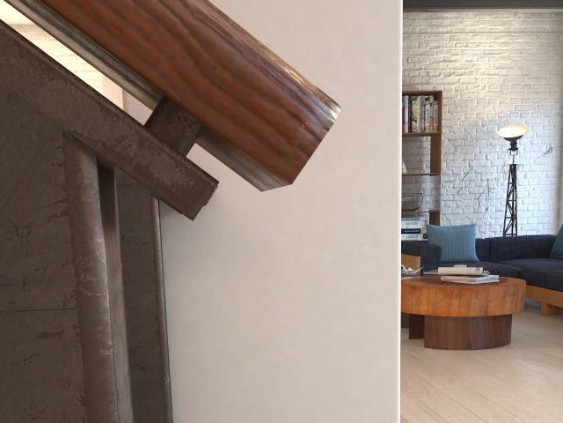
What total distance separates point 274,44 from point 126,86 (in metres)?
0.95

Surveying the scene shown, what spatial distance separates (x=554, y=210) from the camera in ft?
30.5

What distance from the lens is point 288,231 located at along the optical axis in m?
1.30

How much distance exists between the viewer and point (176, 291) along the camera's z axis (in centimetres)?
127

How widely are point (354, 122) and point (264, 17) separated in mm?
213

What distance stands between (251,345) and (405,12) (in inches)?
324

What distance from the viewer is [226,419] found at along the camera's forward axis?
1283 mm

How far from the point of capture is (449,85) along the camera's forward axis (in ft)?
30.0

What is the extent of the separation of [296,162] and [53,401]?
128 mm

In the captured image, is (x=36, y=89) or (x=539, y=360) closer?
(x=36, y=89)

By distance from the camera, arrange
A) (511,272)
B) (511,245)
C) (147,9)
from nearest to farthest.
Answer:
(147,9), (511,272), (511,245)

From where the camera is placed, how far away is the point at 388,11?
1318mm

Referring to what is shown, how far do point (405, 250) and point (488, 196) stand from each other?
6.46 feet

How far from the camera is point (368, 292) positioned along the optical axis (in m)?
1.31

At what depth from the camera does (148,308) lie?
1.17 metres

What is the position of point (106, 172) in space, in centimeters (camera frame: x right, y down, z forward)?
(-7, -2, 33)

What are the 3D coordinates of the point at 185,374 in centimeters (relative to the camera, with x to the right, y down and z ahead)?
(-16, 27, 127)

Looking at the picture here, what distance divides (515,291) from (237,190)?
14.5 feet

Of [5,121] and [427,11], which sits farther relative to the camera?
[427,11]

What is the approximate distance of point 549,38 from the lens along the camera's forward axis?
9.28m

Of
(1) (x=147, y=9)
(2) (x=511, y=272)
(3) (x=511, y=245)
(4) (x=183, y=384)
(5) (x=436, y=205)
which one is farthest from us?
(5) (x=436, y=205)

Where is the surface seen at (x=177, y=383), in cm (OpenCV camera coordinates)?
(-18, 29, 127)

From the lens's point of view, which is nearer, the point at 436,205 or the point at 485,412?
the point at 485,412
